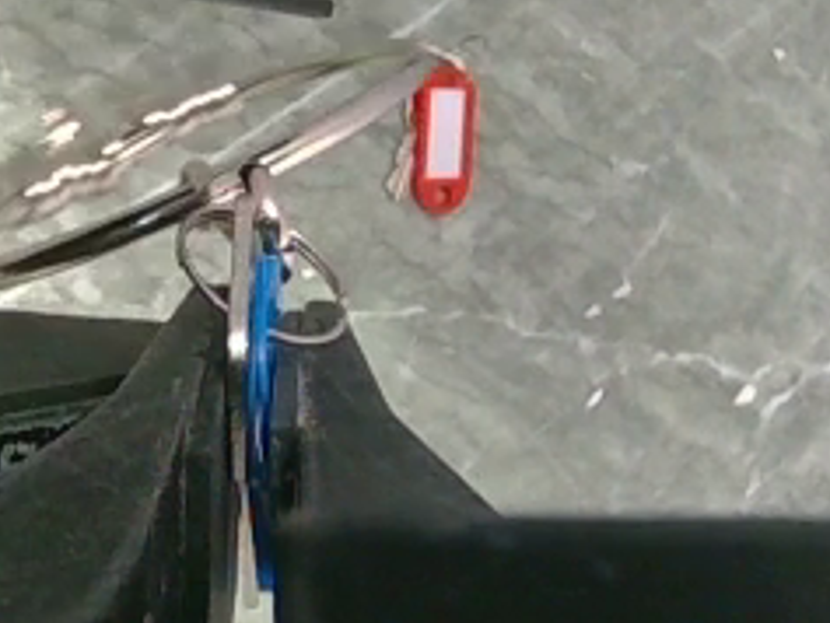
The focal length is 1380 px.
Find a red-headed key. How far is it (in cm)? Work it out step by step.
Position in the image: (450, 92)
Edges: (444, 64), (444, 215)
Size in pixels = 215 - 64 = 151 px
Real size ≈ 5.0 cm
Depth = focal length · real size / size in pixels = 1380 · 5.0 / 151 = 45.7 cm
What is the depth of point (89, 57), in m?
0.404
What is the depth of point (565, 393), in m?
0.495
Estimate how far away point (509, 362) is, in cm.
48.2
